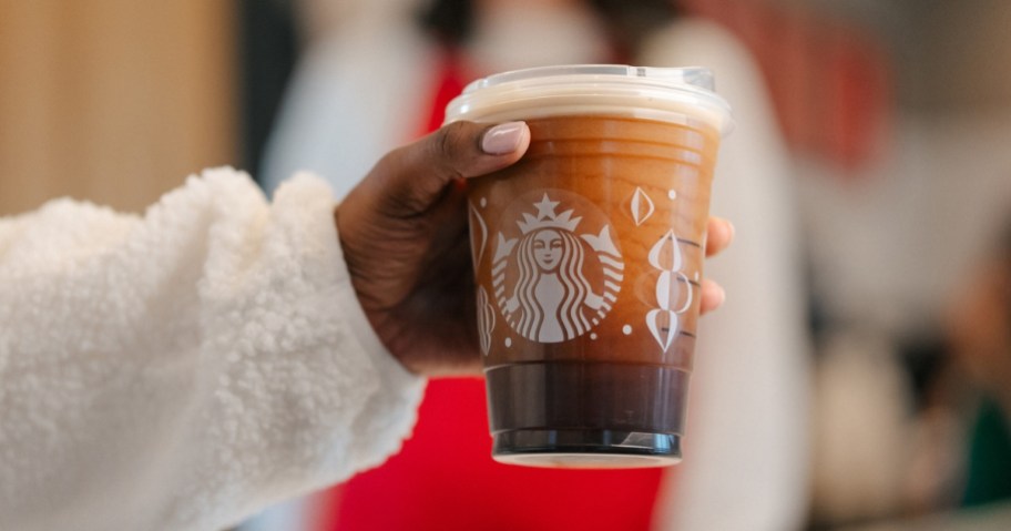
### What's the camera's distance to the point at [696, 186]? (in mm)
628 millimetres.

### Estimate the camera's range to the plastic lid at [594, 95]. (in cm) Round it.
61 centimetres.

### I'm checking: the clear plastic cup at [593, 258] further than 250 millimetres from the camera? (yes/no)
Yes.

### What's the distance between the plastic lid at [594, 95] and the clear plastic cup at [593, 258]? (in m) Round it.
0.06 metres.

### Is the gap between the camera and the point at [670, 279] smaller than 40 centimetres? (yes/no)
No.

